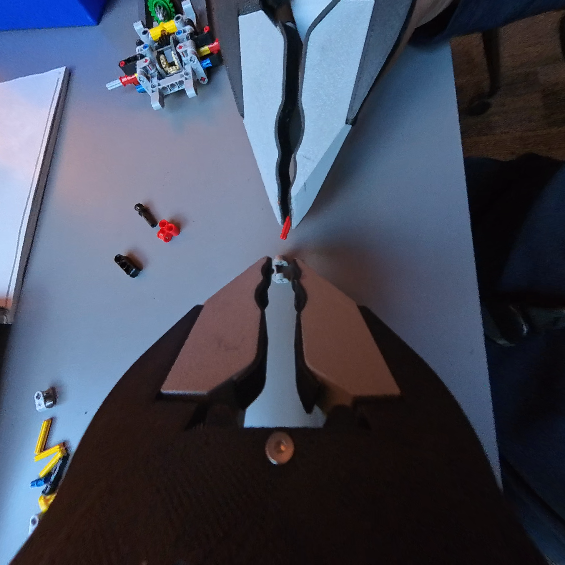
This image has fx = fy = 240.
<question>Checking: how far is the grey connector at pixel (280, 270) from my camera right now?
A. 6 inches
B. 12 inches
C. 23 inches</question>
<answer>A.</answer>
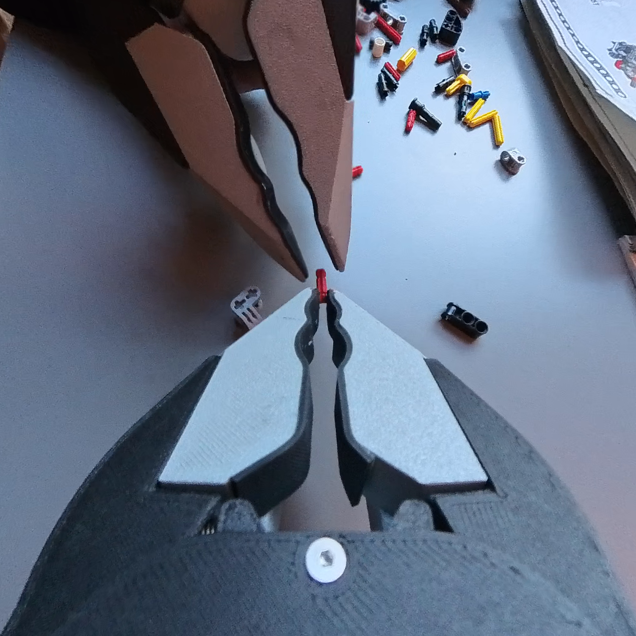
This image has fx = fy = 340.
<question>Checking: how far is the point at (537, 168) from my camera right now?
A. 30 inches
B. 55 inches
C. 16 inches
D. 9 inches</question>
<answer>D.</answer>
